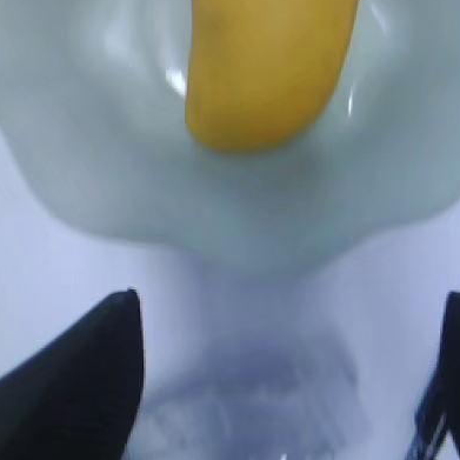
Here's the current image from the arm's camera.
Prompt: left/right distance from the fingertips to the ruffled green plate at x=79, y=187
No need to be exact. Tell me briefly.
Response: 9 cm to the left, approximately.

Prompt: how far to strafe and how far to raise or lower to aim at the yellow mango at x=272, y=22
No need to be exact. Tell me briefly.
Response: About 0 cm to the left and 5 cm up.

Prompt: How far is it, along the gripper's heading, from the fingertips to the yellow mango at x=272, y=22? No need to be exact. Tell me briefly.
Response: Around 9 cm forward.

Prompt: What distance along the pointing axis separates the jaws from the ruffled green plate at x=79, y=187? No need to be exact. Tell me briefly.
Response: 12 cm in the pointing direction.

